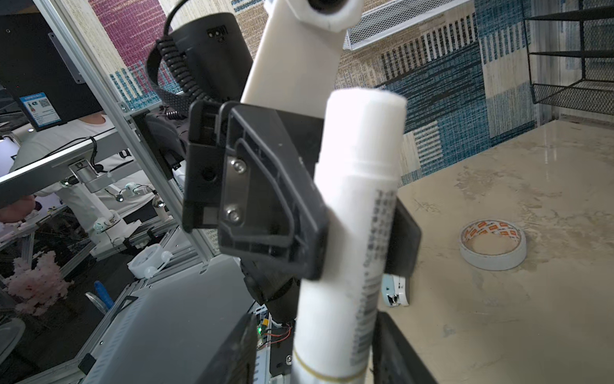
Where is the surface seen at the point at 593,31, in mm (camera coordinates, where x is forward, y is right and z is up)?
(526, 609, 318)

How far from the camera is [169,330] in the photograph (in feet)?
1.924

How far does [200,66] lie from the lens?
18.2 cm

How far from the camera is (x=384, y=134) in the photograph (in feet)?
0.222

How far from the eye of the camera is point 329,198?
0.072 meters

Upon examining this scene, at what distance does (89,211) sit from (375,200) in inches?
56.06

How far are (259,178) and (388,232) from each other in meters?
0.065

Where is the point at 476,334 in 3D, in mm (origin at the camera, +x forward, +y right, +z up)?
(337, 217, -170)

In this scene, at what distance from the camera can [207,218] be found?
0.142 metres

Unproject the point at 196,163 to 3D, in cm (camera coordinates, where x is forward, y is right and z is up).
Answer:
(13.1, -5.4, 1.3)

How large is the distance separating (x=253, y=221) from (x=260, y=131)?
0.135ft

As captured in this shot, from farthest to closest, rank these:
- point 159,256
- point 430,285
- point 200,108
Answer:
point 159,256 → point 430,285 → point 200,108

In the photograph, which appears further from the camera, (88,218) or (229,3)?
(88,218)

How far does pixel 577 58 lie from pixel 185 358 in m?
1.019

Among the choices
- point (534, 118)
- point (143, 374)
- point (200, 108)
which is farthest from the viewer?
point (534, 118)

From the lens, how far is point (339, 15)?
120mm

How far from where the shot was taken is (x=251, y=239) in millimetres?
108

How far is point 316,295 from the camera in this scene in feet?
0.252

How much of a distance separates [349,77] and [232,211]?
60.8 centimetres

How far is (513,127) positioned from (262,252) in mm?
886

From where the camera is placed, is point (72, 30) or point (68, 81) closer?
point (72, 30)

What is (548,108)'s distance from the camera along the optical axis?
679mm
